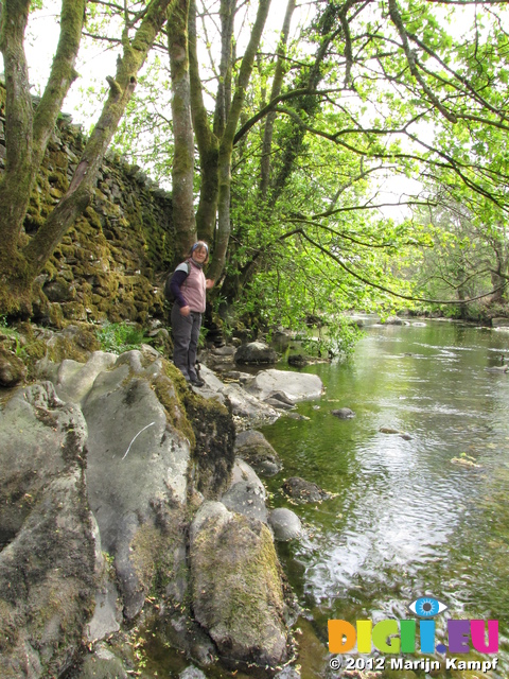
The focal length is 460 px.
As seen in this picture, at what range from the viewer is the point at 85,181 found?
17.4 ft

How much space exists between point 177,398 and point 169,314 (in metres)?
6.72

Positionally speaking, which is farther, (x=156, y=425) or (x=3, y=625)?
(x=156, y=425)

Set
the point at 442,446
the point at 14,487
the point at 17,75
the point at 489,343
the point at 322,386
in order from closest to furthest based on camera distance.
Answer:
the point at 14,487 < the point at 17,75 < the point at 442,446 < the point at 322,386 < the point at 489,343

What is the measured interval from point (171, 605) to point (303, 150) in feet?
41.2

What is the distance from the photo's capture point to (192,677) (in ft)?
8.34

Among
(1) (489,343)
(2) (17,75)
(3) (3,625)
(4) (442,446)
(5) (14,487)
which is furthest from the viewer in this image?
(1) (489,343)

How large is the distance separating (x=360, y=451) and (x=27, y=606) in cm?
476

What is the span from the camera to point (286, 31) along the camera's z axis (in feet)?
45.1

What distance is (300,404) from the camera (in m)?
8.91

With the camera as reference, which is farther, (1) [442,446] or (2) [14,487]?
(1) [442,446]

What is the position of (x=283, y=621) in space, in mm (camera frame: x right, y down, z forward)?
(188, 1816, 2969)

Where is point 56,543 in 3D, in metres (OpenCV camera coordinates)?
(-1.16, 1.19, 2.69)

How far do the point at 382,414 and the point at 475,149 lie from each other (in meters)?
4.54

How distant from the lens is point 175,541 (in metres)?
3.26

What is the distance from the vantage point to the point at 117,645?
8.68 ft

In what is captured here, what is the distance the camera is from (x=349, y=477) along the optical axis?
5469 mm

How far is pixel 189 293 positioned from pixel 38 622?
412 centimetres

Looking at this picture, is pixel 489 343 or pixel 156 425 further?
pixel 489 343

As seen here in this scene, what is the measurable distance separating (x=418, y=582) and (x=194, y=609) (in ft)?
5.80

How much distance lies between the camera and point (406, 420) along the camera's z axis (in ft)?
26.1

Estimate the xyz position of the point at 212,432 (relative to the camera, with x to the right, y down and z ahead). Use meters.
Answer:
(-0.41, 0.90, 4.48)

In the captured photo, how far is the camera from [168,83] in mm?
14742
